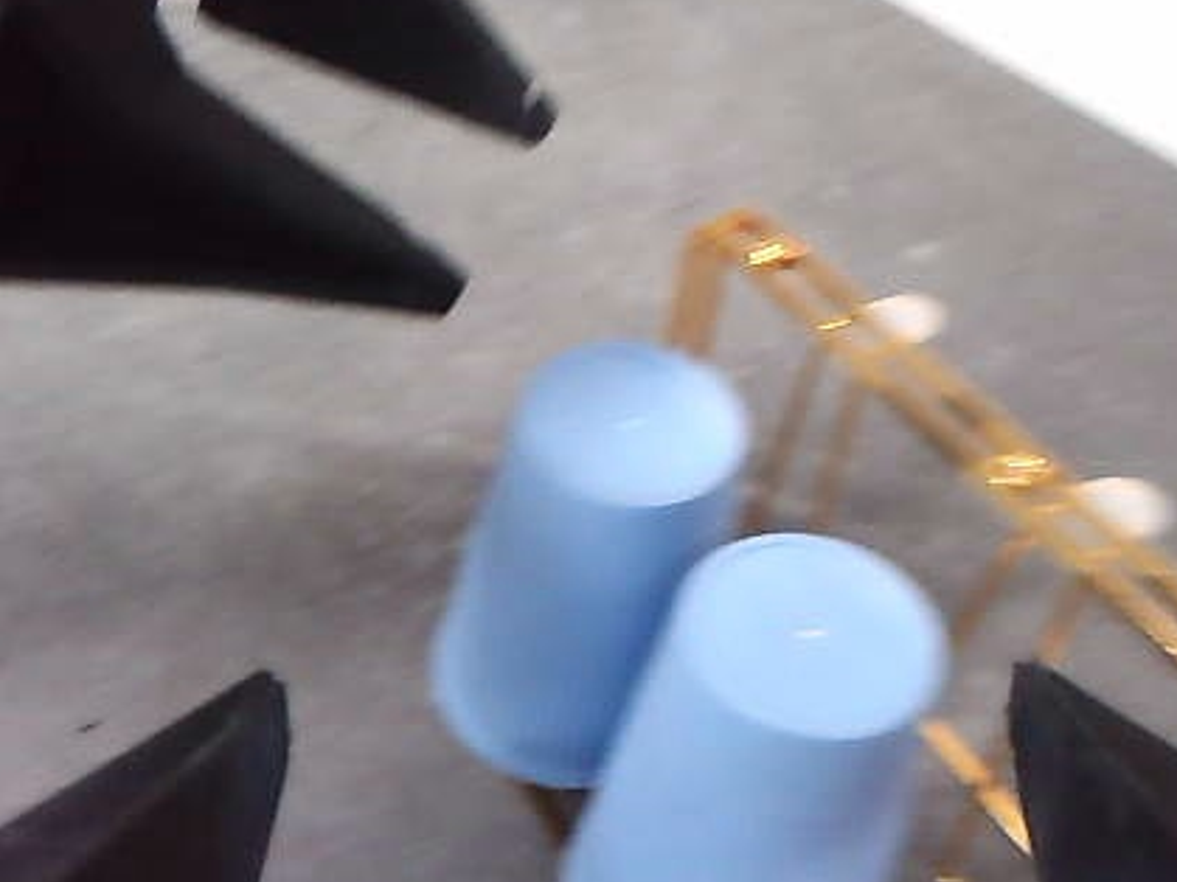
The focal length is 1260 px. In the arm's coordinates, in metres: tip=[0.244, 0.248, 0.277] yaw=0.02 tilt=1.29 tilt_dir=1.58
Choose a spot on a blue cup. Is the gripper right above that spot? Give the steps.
Blue cup: at (742, 832)
Spot straight below the gripper: below the picture
Offset right in the picture ≈ 0.029 m
Offset up in the picture ≈ 0.078 m
Picture right, in the arm's axes = (cos(yaw), sin(yaw)) = (cos(0.02), sin(0.02)) = (1.000, 0.020)
Picture up, in the arm's axes = (-sin(yaw), cos(yaw)) = (-0.020, 1.000)
Move = offset right × picture right + offset up × picture up = 0.029 × (1.000, 0.020) + 0.078 × (-0.020, 1.000) = (0.027, 0.079) m
New position = tip + move = (0.244, 0.248) + (0.027, 0.079) = (0.271, 0.327) m
Length of the move = √(0.027² + 0.079²) = 0.083 m
Lined up (within 0.02 m)? 0.083 ≥ 0.02, so no
